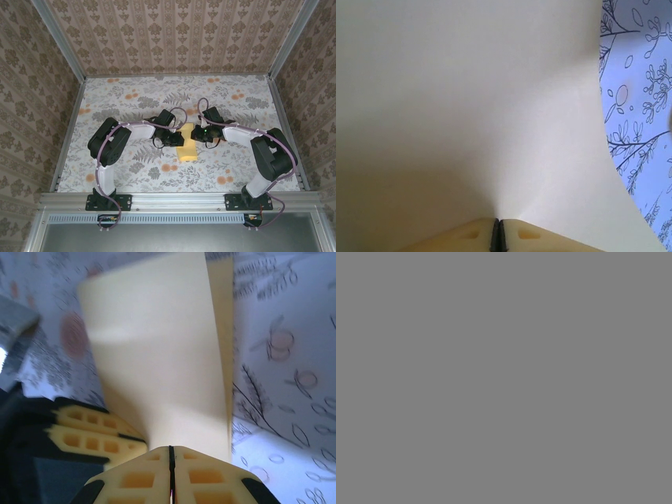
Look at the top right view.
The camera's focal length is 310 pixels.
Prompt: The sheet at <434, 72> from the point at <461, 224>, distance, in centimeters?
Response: 4.3 centimeters

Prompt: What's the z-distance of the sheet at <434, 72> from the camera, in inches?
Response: 2.7 inches

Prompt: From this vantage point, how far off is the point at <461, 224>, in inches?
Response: 3.4 inches

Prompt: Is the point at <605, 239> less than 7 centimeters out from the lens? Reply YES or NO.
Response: NO

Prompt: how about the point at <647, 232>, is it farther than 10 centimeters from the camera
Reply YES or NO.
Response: YES

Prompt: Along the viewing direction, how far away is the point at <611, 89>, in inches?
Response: 4.8 inches

